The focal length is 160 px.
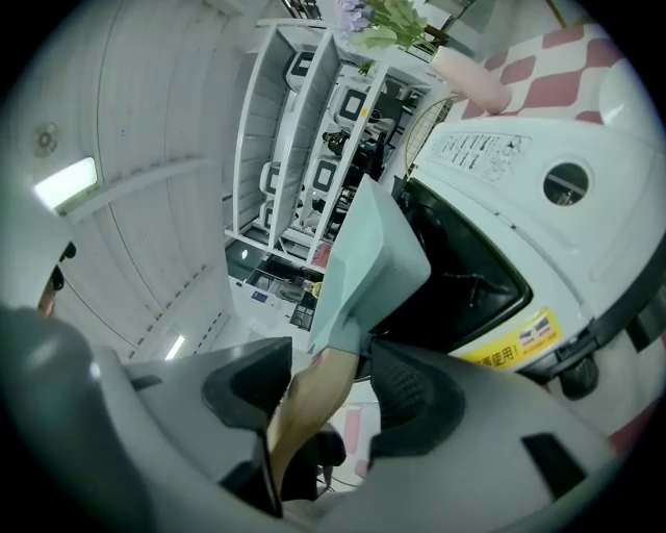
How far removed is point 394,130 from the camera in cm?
125.8

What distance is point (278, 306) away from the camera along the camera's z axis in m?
4.430

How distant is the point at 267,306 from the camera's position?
433.9cm

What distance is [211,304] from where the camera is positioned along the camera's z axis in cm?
300.0

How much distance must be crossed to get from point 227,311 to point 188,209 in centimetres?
313.9

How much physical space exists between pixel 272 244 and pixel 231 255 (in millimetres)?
4753

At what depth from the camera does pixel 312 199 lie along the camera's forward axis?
114.12 inches

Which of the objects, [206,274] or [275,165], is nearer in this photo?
[275,165]

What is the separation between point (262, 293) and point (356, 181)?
4208 mm

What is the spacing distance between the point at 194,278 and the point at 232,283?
2.342 metres

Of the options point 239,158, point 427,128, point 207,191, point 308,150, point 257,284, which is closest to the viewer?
point 427,128

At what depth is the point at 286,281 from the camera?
515.1cm

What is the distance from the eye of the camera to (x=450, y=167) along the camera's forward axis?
0.365ft

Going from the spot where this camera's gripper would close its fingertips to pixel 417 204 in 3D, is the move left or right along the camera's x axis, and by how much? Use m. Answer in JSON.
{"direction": "right", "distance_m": 0.101}

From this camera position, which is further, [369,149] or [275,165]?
[369,149]

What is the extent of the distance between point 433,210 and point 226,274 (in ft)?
12.414

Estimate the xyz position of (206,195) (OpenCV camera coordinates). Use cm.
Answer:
(-180.4, -99.0, 181.1)

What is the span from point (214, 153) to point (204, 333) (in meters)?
3.702

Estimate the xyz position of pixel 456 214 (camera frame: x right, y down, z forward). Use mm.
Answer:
(93, -37, 97)

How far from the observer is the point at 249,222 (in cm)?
167.3

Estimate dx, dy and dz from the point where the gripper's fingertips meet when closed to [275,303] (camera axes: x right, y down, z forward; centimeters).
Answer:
(-167.6, 112.7, 435.8)

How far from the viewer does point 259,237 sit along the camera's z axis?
6531 mm

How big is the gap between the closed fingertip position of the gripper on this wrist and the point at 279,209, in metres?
1.400

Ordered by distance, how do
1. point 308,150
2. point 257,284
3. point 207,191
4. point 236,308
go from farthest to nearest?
point 257,284 > point 236,308 > point 207,191 > point 308,150

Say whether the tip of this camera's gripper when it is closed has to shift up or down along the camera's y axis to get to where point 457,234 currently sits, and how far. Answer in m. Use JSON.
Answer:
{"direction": "up", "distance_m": 0.074}

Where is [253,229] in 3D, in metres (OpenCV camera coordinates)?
(-3.626, -1.588, 6.767)

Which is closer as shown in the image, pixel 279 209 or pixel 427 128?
pixel 427 128
